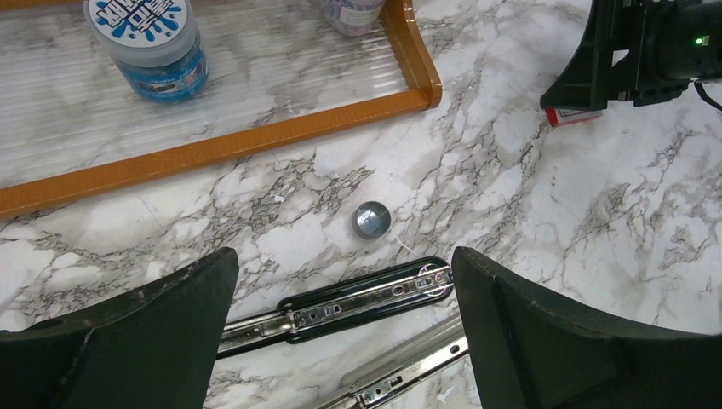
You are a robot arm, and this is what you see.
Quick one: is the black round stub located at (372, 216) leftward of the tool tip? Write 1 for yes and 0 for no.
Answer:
0
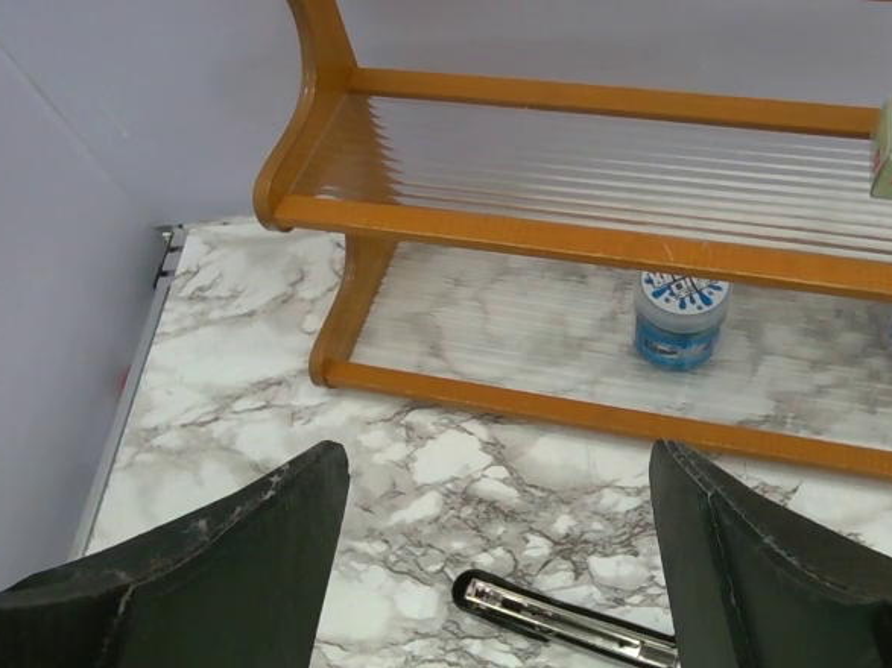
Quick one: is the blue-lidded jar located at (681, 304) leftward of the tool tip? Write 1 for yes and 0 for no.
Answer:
0
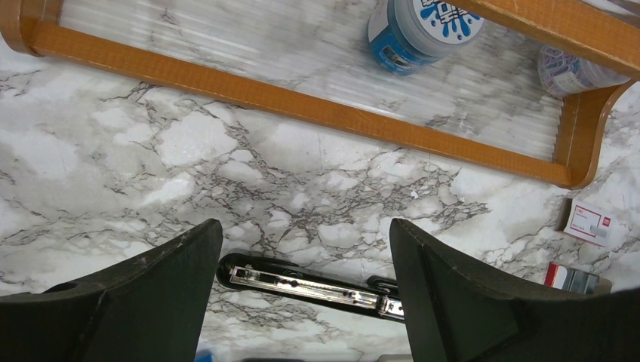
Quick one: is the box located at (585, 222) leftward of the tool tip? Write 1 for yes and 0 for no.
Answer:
0
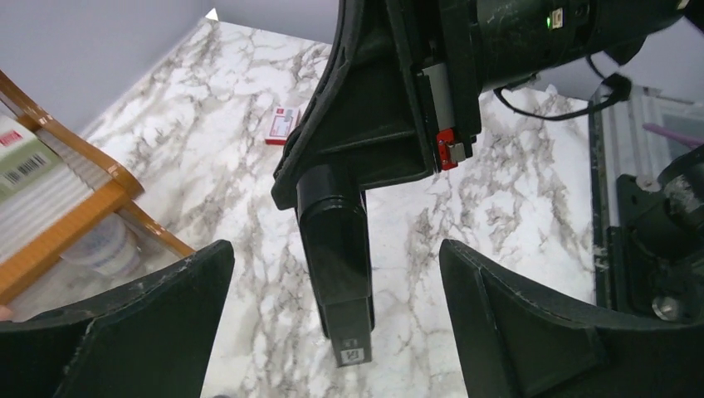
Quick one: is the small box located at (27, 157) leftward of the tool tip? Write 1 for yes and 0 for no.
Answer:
1
